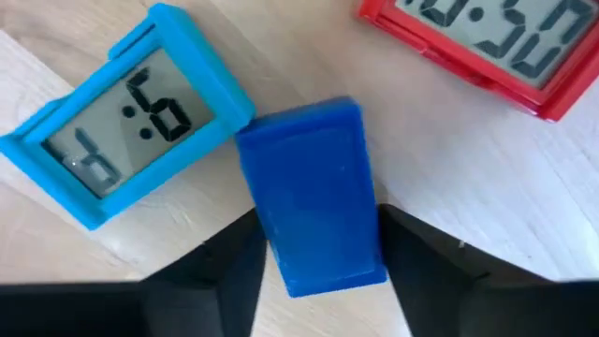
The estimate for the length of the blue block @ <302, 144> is 0.062m.
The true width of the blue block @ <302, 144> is 0.035m.
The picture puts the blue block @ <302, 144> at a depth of 0.084m.
